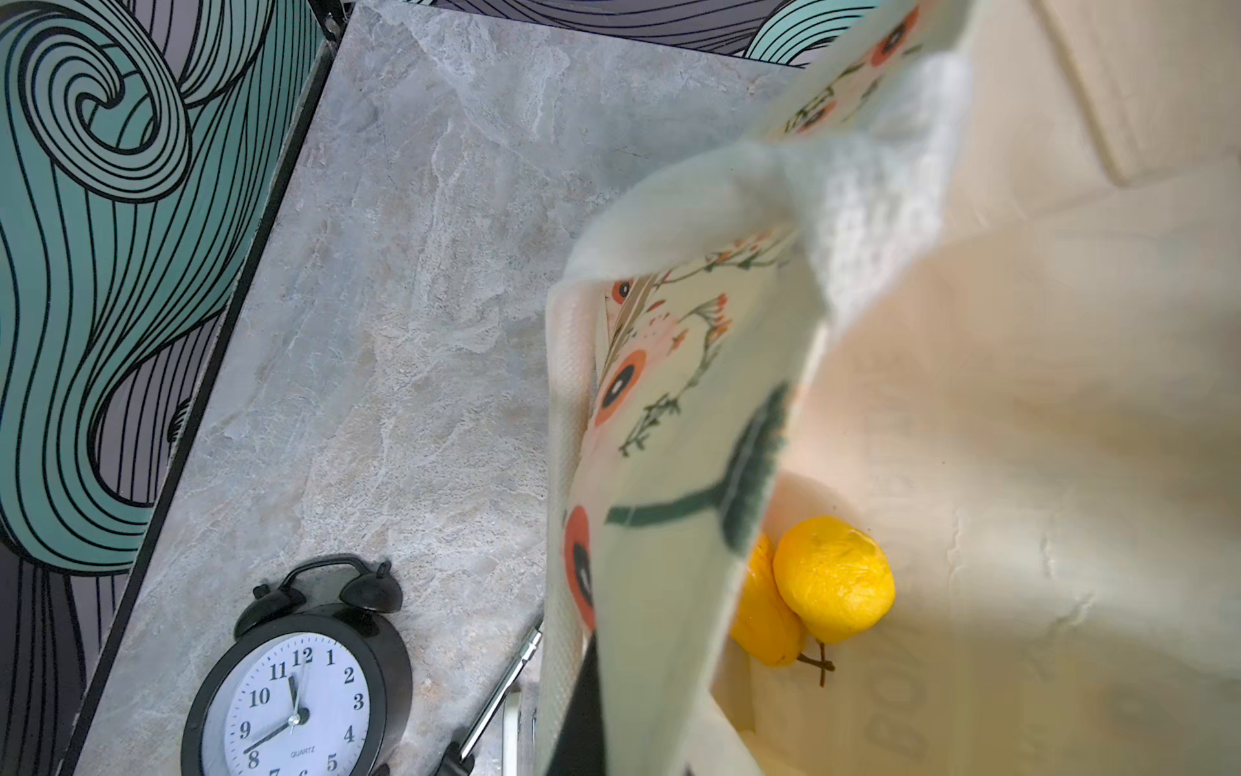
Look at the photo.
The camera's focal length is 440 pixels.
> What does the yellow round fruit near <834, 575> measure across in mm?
A gripper closing on the yellow round fruit near <834, 575> needs an opening of about 53mm.
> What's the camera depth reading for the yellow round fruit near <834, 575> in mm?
The yellow round fruit near <834, 575> sits 217mm from the camera.
